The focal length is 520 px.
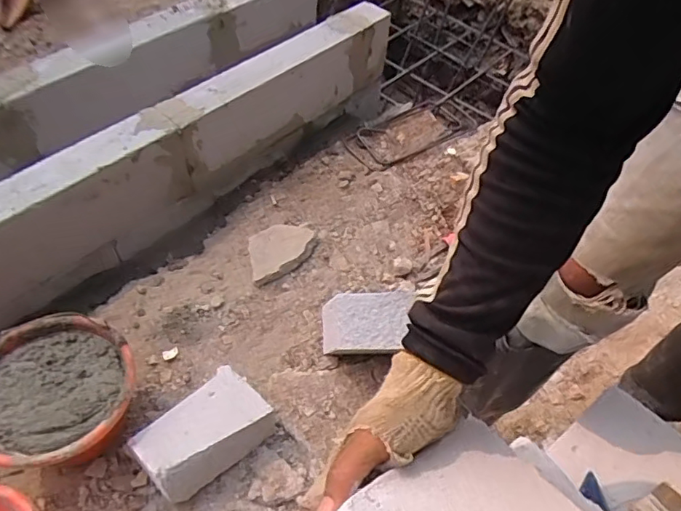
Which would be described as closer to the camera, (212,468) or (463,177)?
(212,468)

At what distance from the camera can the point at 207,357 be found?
1.012 m

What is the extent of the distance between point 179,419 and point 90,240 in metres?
0.514

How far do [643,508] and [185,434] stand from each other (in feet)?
2.057

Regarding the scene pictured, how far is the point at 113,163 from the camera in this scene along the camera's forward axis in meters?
1.058

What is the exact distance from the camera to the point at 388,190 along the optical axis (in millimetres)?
1360

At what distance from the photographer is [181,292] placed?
1.094m

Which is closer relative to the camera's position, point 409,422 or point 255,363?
point 409,422

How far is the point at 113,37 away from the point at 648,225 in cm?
132.3

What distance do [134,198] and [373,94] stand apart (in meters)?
0.847

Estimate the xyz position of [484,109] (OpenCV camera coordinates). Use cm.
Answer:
(68.4, -69.7, 252.2)

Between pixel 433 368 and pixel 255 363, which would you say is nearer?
pixel 433 368

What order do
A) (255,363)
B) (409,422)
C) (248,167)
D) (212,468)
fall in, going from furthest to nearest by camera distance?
1. (248,167)
2. (255,363)
3. (212,468)
4. (409,422)

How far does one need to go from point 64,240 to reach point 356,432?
950 mm

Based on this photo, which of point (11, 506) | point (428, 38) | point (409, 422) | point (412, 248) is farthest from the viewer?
point (428, 38)

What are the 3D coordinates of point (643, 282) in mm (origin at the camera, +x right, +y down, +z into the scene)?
(319, 28, 560)

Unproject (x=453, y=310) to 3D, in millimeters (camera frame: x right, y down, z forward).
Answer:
(84, 41, 391)

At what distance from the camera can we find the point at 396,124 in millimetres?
1517

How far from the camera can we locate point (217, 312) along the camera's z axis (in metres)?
1.072

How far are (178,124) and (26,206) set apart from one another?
345mm

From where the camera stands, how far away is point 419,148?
147.5cm

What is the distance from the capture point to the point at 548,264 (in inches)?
15.33

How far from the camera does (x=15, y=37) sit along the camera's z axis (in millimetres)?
1619
